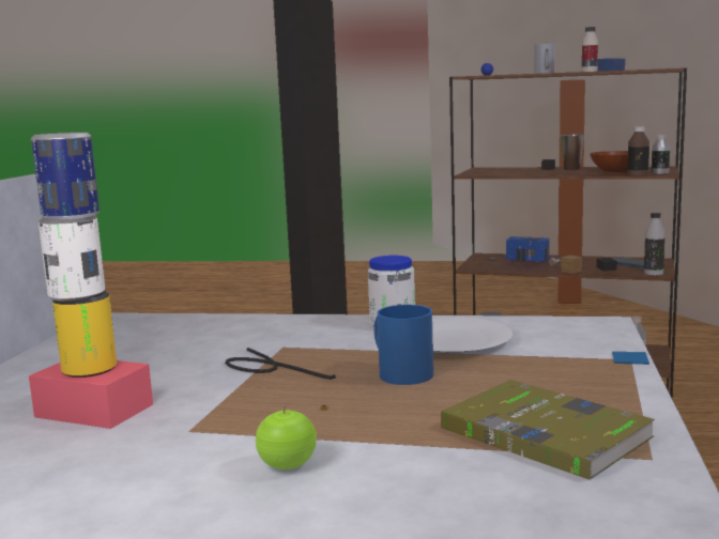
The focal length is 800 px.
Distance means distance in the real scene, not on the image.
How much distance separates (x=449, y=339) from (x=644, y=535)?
2.168ft

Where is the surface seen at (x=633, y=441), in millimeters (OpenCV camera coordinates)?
(333, 209, 955)

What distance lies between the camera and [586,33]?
7.629 feet

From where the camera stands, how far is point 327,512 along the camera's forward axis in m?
0.851

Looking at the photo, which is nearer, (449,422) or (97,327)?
(449,422)

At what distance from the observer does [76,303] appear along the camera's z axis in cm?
109.8

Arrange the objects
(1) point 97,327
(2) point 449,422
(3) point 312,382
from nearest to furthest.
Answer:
(2) point 449,422
(1) point 97,327
(3) point 312,382

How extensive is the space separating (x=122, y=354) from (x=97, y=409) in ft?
1.085

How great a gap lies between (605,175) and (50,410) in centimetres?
176.4

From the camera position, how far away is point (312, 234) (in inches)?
93.85

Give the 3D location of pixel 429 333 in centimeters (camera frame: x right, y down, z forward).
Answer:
(10.7, 9.7, 121.2)

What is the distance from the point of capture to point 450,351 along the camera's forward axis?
1308mm

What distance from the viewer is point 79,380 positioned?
43.86 inches

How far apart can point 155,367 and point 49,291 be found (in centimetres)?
29.2

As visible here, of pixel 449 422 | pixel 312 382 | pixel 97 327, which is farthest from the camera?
pixel 312 382

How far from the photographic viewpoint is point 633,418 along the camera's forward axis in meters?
0.988

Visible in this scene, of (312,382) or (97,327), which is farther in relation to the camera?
(312,382)

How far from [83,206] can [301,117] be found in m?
1.254

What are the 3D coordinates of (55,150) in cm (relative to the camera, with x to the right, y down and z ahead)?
(-39.1, -15.4, 105.3)

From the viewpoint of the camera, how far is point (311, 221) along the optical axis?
2372 millimetres

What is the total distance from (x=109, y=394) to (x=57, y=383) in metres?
0.085

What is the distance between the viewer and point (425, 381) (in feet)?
3.996
